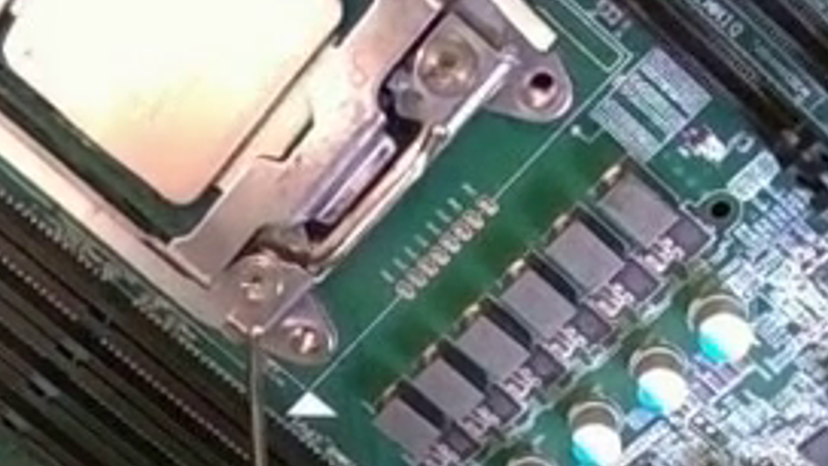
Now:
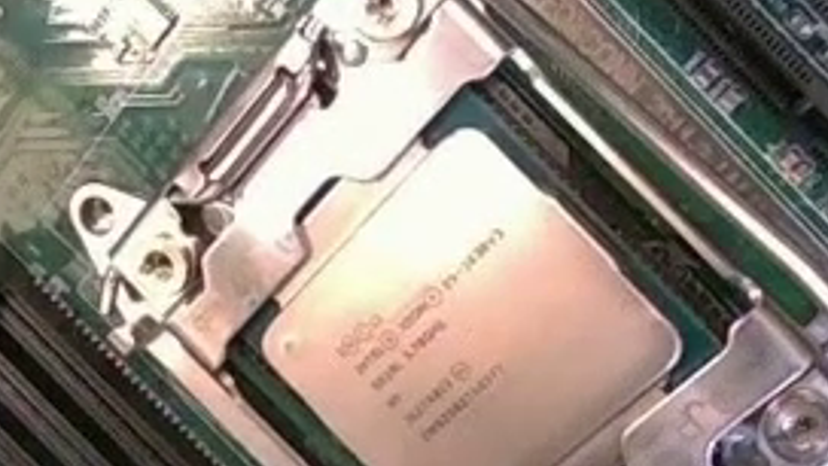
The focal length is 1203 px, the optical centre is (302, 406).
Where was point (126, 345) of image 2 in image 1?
out of view
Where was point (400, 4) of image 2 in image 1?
out of view
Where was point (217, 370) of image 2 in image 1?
out of view
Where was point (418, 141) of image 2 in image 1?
out of view
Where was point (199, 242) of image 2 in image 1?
out of view
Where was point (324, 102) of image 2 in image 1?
out of view
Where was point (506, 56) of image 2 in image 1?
out of view
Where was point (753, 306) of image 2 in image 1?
out of view
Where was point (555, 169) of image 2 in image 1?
out of view
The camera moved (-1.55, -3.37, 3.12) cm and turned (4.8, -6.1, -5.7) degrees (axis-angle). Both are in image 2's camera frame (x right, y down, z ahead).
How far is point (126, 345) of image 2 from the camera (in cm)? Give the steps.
In image 1: out of view, so can't triangulate
Depth by eye ~ 17.2 cm
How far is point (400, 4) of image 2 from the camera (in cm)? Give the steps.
In image 1: out of view, so can't triangulate
Depth by eye ~ 14.1 cm
